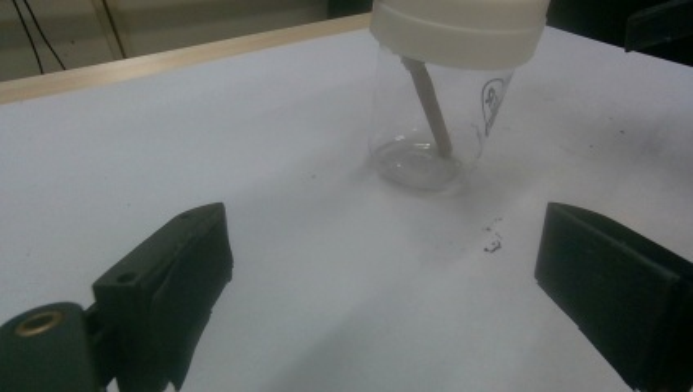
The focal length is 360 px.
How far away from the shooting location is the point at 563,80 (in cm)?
36.9

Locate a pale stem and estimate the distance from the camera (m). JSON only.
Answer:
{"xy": [430, 111], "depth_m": 0.184}

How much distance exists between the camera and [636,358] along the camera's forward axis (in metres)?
0.07

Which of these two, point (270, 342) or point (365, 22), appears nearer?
point (270, 342)

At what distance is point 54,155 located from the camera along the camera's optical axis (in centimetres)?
22.8

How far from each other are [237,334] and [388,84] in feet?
0.47

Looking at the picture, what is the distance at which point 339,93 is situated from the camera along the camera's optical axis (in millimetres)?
315

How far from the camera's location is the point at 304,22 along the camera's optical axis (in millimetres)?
1666

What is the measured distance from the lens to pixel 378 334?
153 mm

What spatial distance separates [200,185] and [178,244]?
6.12 inches

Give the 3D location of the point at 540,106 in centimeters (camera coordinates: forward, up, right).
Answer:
(32.2, 8.2, 17.7)

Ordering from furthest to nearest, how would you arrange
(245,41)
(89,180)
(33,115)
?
(245,41) > (33,115) > (89,180)

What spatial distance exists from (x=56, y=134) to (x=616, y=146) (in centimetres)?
41.8

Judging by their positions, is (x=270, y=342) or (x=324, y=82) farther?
(x=324, y=82)

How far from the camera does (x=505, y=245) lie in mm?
195

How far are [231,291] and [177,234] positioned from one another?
9.8 cm

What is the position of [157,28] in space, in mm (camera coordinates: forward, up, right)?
(1295, 618, -695)

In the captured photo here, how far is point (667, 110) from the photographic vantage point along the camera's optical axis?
32.9 centimetres
